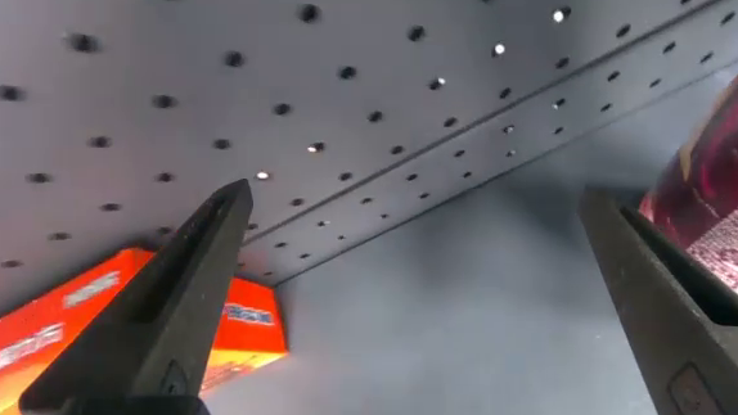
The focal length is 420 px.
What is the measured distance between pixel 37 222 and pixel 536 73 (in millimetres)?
190

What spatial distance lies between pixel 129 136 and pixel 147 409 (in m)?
0.091

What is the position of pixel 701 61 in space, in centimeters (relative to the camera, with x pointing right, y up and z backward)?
(15.7, 6.9, -19.7)

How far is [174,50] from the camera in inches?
4.47

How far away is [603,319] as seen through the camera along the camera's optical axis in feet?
0.622

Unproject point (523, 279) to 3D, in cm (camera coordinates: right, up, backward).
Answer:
(7.7, -3.6, -20.8)

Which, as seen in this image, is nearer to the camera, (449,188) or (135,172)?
(135,172)

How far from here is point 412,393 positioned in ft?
0.673

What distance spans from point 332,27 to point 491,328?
0.507 feet

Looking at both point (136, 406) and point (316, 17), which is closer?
point (136, 406)

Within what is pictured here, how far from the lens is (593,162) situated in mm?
215

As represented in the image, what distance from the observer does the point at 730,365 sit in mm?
68

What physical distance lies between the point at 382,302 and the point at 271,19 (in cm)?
15.7

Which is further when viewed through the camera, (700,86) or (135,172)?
(700,86)

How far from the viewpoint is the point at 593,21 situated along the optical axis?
5.92 inches

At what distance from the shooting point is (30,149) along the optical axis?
125mm

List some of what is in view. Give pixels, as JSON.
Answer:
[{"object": "orange box", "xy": [86, 319]}]

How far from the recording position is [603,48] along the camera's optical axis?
16.5 cm
